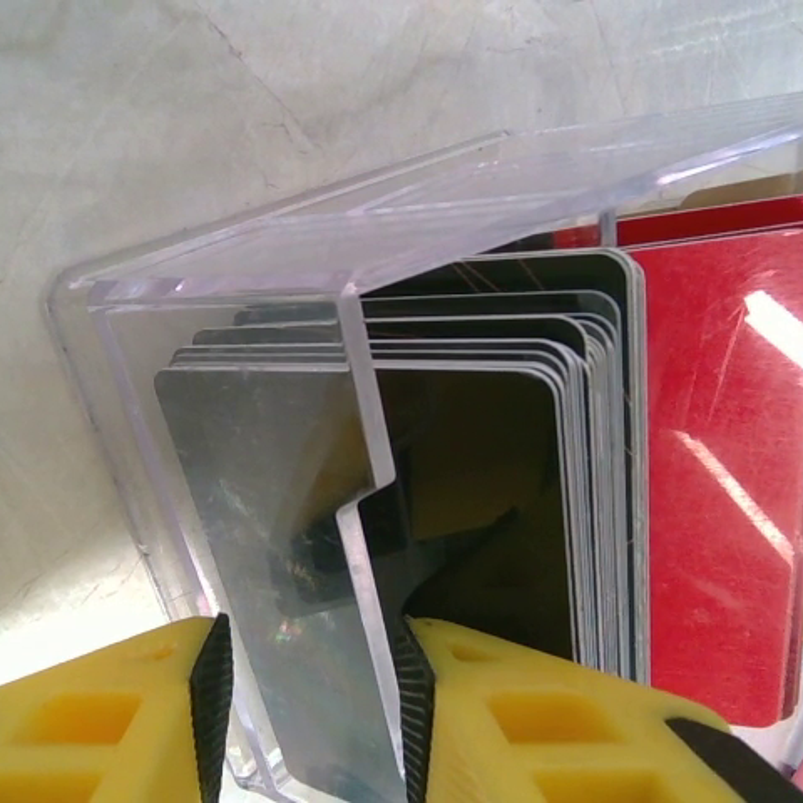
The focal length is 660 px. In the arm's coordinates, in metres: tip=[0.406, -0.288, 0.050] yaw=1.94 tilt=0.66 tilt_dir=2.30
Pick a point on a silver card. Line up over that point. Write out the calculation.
Silver card: pixel (266, 484)
Spot straight below the gripper: (312, 652)
Error right in the image ≈ -0.007 m
Error up in the image ≈ 0.026 m
Image right, in the arm's axes = (cos(yaw), sin(yaw)) = (cos(1.94), sin(1.94)) = (-0.361, 0.933)
Image up, in the arm's axes = (-sin(yaw), cos(yaw)) = (-0.933, -0.361)
Move = error right × image right + error up × image up = -0.007 × (-0.361, 0.933) + 0.026 × (-0.933, -0.361) = (-0.022, -0.016) m
New position = tip + move = (0.406, -0.288) + (-0.022, -0.016) = (0.384, -0.304) m
Length of the move = √((-0.022)² + (-0.016)²) = 0.027 m
Lined up before the move (within 0.02 m)? 0.027 ≥ 0.02, so no
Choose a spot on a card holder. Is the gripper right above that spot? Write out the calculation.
Card holder: pixel (283, 236)
Spot straight below the gripper: (312, 652)
Error right in the image ≈ 0.010 m (as if seen from straight overhead; perspective puts the point's pixel left of the landing spot)
Error up in the image ≈ 0.057 m
Image right, in the arm's axes = (cos(yaw), sin(yaw)) = (cos(1.94), sin(1.94)) = (-0.361, 0.933)
Image up, in the arm's axes = (-sin(yaw), cos(yaw)) = (-0.933, -0.361)
Move = error right × image right + error up × image up = 0.010 × (-0.361, 0.933) + 0.057 × (-0.933, -0.361) = (-0.057, -0.011) m
New position = tip + move = (0.406, -0.288) + (-0.057, -0.011) = (0.349, -0.299) m
Length of the move = √((-0.057)² + (-0.011)²) = 0.058 m
Lined up (within 0.02 m)? 0.058 ≥ 0.02, so no
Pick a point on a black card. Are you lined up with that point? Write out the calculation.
Black card: pixel (482, 502)
Spot straight below the gripper: (312, 652)
Error right in the image ≈ 0.009 m
Error up in the image ≈ 0.028 m
Image right, in the arm's axes = (cos(yaw), sin(yaw)) = (cos(1.94), sin(1.94)) = (-0.361, 0.933)
Image up, in the arm's axes = (-sin(yaw), cos(yaw)) = (-0.933, -0.361)
Move = error right × image right + error up × image up = 0.009 × (-0.361, 0.933) + 0.028 × (-0.933, -0.361) = (-0.029, -0.002) m
New position = tip + move = (0.406, -0.288) + (-0.029, -0.002) = (0.377, -0.290) m
Length of the move = √((-0.029)² + (-0.002)²) = 0.029 m
Lined up (within 0.02 m)? 0.029 ≥ 0.02, so no
